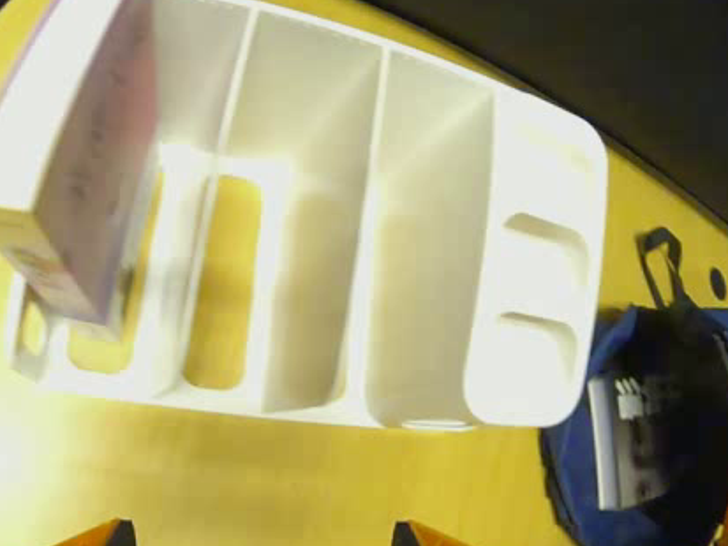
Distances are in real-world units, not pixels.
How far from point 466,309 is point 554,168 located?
0.132 metres

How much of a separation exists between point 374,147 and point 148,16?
0.157 m

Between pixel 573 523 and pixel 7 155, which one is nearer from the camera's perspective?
pixel 7 155

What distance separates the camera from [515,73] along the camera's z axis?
0.631 meters

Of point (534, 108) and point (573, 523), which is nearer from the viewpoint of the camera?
point (534, 108)

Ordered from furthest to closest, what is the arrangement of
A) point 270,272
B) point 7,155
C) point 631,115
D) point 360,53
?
point 631,115 → point 270,272 → point 360,53 → point 7,155

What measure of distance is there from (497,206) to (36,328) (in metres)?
0.319

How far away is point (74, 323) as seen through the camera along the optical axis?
1.134ft

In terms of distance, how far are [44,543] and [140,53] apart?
374 millimetres

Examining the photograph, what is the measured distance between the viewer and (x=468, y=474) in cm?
48.5

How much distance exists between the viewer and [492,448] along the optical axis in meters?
0.504

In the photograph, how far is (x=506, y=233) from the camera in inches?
14.23

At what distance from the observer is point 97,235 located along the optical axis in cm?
26.3

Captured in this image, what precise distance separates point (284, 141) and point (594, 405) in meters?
0.428

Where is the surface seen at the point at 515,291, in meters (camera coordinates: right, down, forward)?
(0.098, 0.012, 0.353)

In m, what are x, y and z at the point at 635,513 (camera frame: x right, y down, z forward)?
(0.324, 0.300, 0.542)

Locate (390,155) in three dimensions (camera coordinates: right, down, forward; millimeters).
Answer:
(23, -107, 444)

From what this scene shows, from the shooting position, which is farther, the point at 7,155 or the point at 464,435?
the point at 464,435

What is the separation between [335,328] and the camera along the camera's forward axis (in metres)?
0.325

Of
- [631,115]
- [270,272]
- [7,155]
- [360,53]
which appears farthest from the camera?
[631,115]

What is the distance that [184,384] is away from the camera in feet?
1.304

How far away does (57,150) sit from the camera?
6.96 inches

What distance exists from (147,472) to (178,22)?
0.348 metres
